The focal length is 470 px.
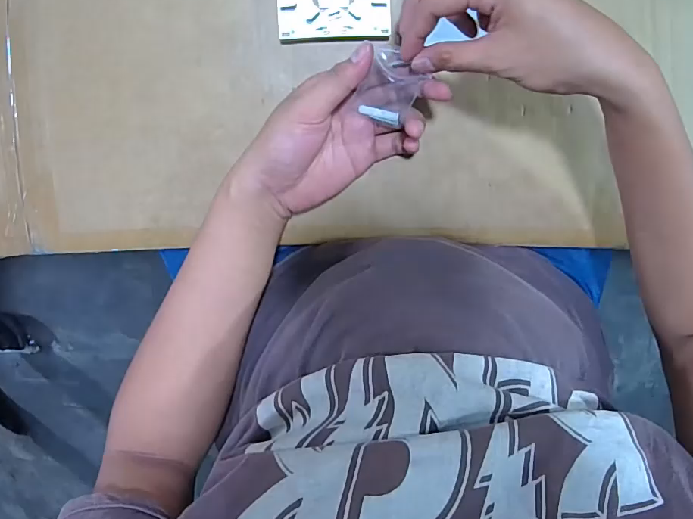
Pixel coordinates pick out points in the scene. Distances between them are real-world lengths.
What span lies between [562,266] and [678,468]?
250 mm

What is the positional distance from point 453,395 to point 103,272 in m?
1.255

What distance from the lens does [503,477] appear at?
21.6cm

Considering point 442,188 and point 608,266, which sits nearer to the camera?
point 442,188

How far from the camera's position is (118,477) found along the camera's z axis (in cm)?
30.0

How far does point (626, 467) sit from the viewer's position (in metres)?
0.204

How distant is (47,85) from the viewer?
34.8 cm

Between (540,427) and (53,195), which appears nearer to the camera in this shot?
(540,427)

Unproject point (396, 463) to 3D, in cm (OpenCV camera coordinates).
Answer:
(2.7, 10.4, 22.4)

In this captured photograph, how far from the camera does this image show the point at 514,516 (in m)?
0.197

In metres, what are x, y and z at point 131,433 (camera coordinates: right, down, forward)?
(-0.174, 0.141, 0.332)

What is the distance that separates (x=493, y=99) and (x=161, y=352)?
33.9cm

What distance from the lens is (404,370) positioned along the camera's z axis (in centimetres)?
27.1

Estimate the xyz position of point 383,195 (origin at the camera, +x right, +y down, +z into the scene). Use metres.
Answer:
(0.031, -0.053, 0.385)

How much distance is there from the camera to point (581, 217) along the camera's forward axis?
39.5 cm

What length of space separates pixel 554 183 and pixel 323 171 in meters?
0.205

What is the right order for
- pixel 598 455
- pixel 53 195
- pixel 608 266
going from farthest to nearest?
pixel 608 266 → pixel 53 195 → pixel 598 455

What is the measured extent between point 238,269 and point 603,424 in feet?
0.904

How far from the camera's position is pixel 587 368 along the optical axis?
31.5 cm

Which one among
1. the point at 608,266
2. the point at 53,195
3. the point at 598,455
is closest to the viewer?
the point at 598,455

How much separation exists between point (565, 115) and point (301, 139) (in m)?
0.233

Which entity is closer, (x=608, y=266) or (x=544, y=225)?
(x=544, y=225)

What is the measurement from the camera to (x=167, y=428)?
0.338 m
